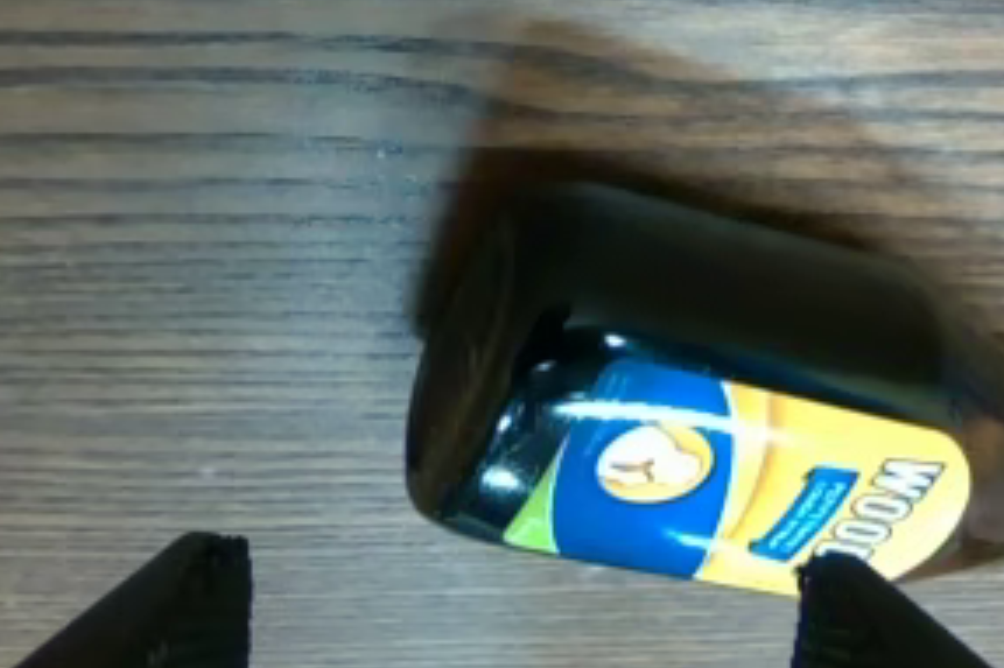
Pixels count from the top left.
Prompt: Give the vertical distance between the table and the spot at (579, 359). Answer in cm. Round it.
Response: 3 cm

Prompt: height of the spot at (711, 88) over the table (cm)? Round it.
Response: 0 cm

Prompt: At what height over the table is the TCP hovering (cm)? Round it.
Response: 7 cm

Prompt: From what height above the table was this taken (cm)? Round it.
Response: 12 cm

